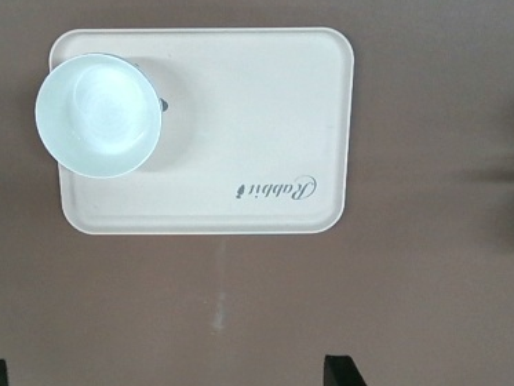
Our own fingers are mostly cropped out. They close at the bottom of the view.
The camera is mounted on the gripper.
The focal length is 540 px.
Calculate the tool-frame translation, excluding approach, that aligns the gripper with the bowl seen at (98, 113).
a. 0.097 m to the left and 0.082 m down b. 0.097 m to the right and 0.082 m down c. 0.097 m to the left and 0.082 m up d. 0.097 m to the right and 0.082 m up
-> c
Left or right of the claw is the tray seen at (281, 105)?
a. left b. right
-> b
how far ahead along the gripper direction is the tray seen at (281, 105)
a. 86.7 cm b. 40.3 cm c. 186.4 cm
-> b
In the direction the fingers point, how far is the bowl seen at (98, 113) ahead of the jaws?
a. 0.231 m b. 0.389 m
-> b
